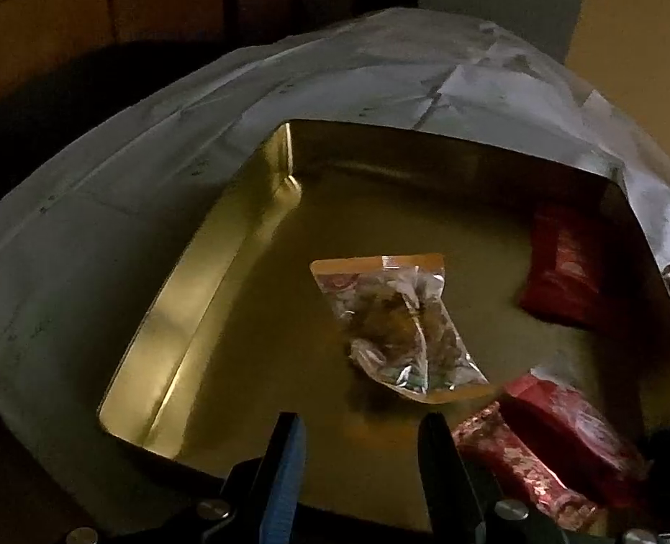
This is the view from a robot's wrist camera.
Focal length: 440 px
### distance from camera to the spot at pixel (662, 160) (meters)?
0.780 m

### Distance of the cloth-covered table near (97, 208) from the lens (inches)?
13.1 in

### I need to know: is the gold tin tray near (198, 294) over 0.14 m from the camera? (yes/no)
yes

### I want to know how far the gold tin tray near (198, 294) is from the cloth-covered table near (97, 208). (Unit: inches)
6.4 in

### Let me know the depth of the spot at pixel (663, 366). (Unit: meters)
0.200 m

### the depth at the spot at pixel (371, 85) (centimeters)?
49.6 cm

